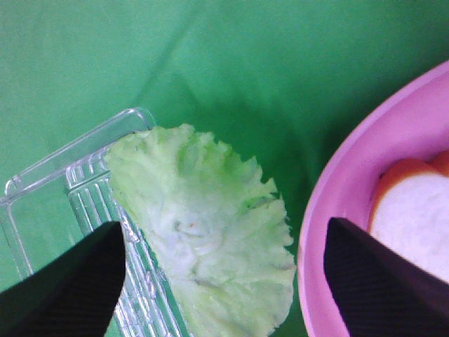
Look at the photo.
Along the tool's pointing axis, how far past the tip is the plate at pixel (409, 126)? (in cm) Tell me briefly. 4.1 cm along the approach axis.
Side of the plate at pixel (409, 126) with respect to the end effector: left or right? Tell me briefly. Right, that's it.
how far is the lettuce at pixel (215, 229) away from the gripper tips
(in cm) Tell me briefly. My estimate: 3.5 cm.
